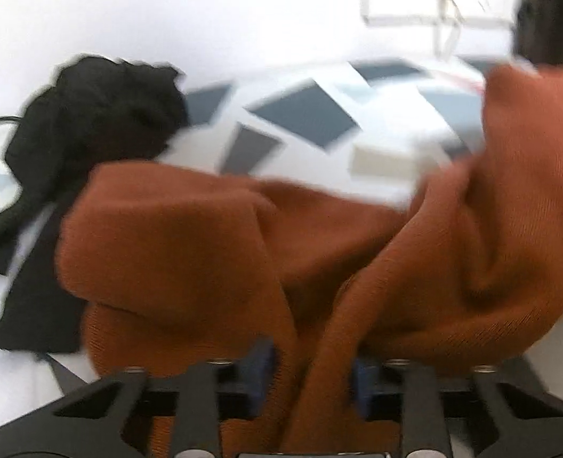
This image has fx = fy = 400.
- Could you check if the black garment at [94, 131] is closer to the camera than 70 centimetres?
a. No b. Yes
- b.
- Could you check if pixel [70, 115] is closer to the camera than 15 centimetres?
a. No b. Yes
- a.
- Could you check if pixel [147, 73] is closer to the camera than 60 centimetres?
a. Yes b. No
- a.
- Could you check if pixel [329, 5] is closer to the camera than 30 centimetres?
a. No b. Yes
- a.
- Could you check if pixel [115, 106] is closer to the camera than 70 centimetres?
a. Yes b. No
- a.
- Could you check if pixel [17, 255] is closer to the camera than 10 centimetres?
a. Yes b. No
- b.
